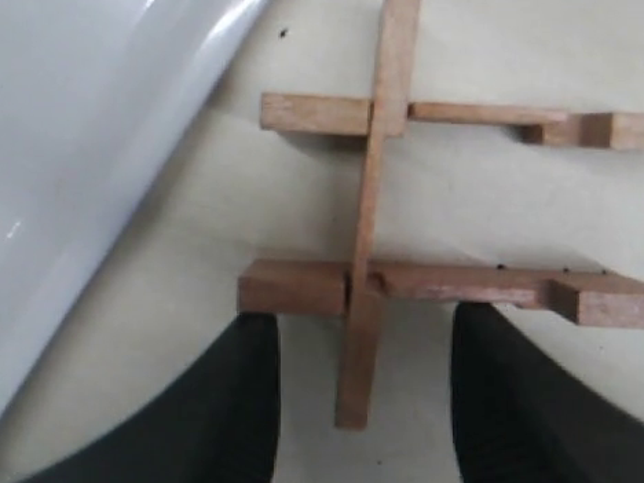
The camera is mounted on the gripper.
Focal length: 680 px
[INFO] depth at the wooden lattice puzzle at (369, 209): 4.5 inches
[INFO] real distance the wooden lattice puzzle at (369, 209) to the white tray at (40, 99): 2.7 inches
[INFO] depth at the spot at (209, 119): 5.3 inches
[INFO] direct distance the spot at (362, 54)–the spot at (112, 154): 2.1 inches
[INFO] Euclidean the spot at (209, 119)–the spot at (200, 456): 3.1 inches
